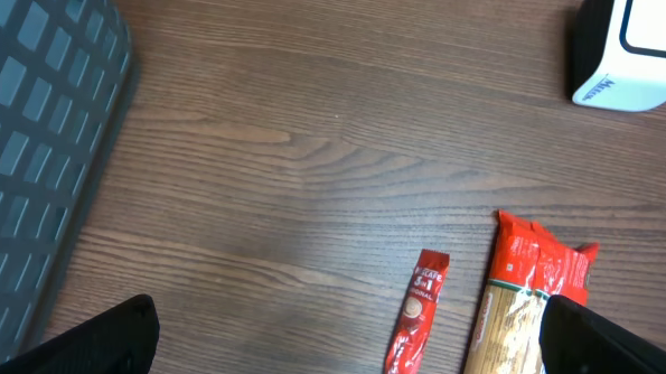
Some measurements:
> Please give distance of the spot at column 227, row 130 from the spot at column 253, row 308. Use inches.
6.6 inches.
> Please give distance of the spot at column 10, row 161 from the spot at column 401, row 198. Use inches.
11.5 inches.
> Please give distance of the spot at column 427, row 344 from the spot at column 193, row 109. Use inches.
12.2 inches.
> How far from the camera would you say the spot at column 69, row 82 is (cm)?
27.3 centimetres.
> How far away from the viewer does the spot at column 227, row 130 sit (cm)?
35.5 centimetres.
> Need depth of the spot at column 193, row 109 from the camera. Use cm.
35.9 centimetres.
